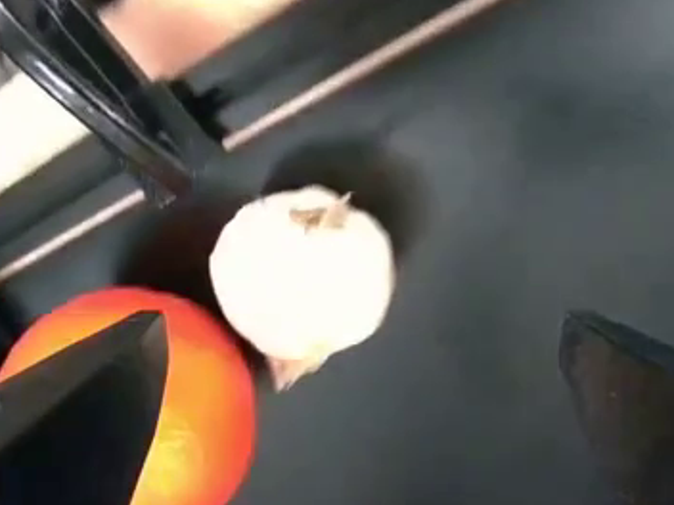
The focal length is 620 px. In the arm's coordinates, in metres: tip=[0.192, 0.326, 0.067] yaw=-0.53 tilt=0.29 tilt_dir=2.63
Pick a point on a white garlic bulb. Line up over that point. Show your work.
White garlic bulb: pixel (301, 259)
Spot straight below the gripper: (424, 220)
Gap right in the picture ≈ -0.024 m
Gap up in the picture ≈ 0.001 m
Picture right, in the arm's axes = (cos(yaw), sin(yaw)) = (cos(-0.53), sin(-0.53)) = (0.863, -0.506)
Picture up, in the arm's axes = (-sin(yaw), cos(yaw)) = (0.506, 0.863)
Move = gap right * picture right + gap up * picture up = -0.024 * (0.863, -0.506) + 0.001 * (0.506, 0.863) = (-0.020, 0.013) m
Target = tip + move = (0.192, 0.326) + (-0.020, 0.013) = (0.172, 0.339) m
Length of the move = sqrt((-0.020)^2 + 0.013^2) = 0.024 m
Lined up already (within 0.02 m)? 0.024 >= 0.02, so no
